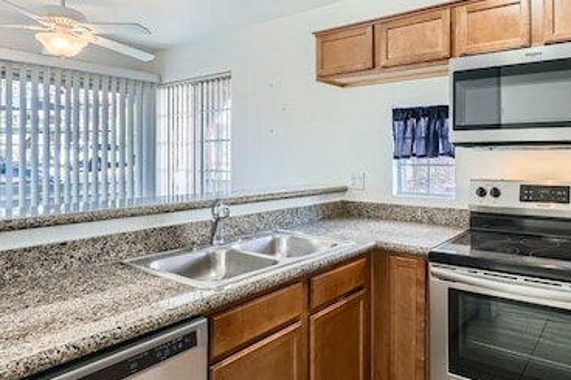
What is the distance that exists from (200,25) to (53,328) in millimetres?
3424

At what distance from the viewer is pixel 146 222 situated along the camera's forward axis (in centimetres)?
191

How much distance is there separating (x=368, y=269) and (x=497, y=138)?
37.4 inches

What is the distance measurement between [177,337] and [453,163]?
1.97 m

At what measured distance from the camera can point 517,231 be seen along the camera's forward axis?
214cm

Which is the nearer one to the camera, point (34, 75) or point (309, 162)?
point (309, 162)

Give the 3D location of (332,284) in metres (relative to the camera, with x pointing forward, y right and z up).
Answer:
(1.91, 0.23, -0.43)

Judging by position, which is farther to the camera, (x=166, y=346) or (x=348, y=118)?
(x=348, y=118)

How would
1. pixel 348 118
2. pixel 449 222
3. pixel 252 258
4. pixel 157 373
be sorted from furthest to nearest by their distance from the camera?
1. pixel 348 118
2. pixel 449 222
3. pixel 252 258
4. pixel 157 373

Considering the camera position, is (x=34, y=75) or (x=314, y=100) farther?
(x=34, y=75)

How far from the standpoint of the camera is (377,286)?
217 cm

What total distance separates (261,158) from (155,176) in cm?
192

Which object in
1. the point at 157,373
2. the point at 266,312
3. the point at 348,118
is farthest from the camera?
the point at 348,118

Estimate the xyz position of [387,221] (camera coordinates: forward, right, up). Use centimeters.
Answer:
(279, 73, -21)

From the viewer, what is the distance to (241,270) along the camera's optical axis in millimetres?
2037

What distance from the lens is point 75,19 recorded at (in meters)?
2.93

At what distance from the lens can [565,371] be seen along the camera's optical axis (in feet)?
5.12

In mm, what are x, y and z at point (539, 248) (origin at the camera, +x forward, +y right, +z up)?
(1834, 1232, -285)

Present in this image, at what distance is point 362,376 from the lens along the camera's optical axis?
7.10 ft

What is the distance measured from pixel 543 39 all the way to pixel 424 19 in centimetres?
66

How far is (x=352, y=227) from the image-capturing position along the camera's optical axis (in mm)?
2583

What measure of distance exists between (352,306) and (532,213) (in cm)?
111

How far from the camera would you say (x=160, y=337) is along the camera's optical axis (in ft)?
4.18
